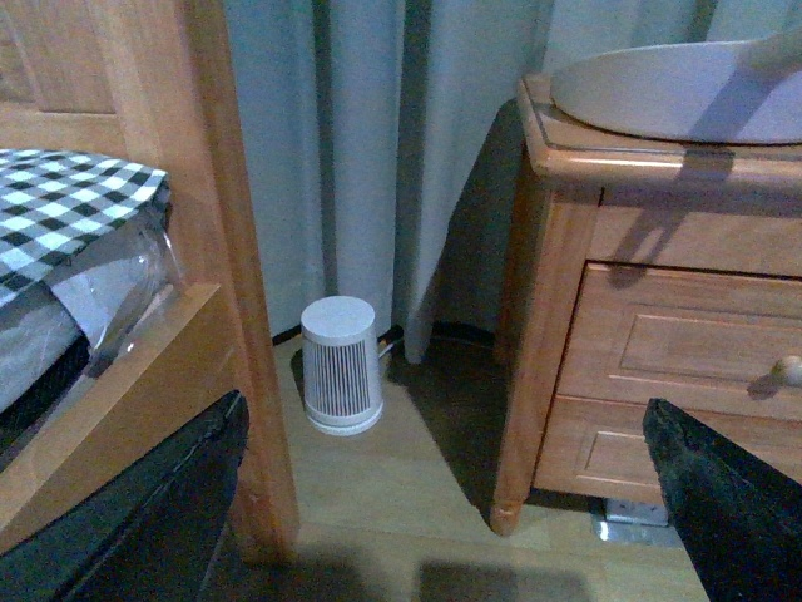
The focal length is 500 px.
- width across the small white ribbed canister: 12.2 centimeters
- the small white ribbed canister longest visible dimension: 22.9 centimeters
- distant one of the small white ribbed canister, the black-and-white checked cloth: the small white ribbed canister
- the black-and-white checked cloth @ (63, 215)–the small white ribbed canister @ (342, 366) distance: 52.4 centimeters
